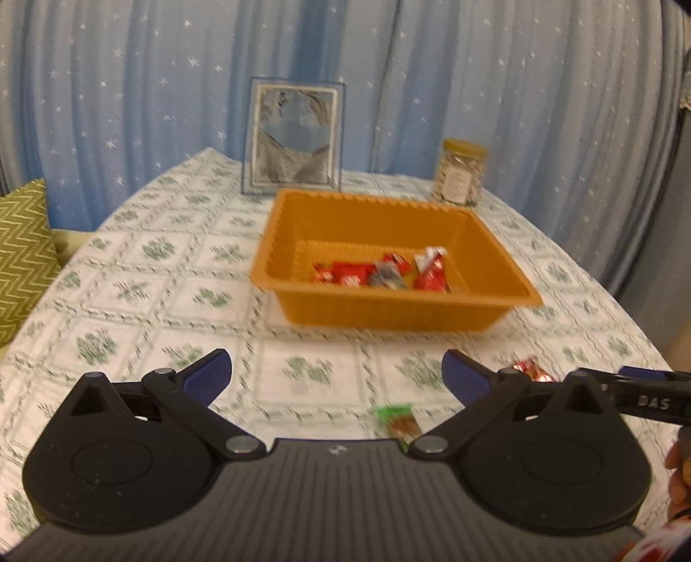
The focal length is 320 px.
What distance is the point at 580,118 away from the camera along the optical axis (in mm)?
699

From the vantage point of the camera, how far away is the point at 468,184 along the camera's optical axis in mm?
571

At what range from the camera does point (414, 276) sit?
0.389 metres

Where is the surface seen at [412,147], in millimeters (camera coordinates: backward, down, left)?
(-839, -352, -211)

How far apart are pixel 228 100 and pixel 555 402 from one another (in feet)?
2.788

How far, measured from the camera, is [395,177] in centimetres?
78.7

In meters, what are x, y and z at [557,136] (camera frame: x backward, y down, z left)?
(-0.787, -0.440, -0.707)

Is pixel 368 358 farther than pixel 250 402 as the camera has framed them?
Yes

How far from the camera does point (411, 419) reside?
0.212 m

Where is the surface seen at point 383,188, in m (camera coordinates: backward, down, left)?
(-0.680, -0.185, -0.102)

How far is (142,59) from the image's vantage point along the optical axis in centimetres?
59.3

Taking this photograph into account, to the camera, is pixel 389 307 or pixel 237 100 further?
pixel 237 100

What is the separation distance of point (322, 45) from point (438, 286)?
69.8 cm

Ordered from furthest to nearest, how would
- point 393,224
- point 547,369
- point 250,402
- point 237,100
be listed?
point 237,100 → point 393,224 → point 547,369 → point 250,402

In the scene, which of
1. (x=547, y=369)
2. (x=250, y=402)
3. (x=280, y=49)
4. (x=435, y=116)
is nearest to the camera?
(x=250, y=402)

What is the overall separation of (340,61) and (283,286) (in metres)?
0.641

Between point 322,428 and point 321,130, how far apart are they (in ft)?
1.600

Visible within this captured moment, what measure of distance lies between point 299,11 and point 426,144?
50.4cm

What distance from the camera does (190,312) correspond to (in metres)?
0.294

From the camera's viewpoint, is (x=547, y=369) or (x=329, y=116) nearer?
(x=547, y=369)

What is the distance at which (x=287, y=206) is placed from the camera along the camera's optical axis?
39.9 centimetres

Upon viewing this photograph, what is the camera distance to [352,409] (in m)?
0.229

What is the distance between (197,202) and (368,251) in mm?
308
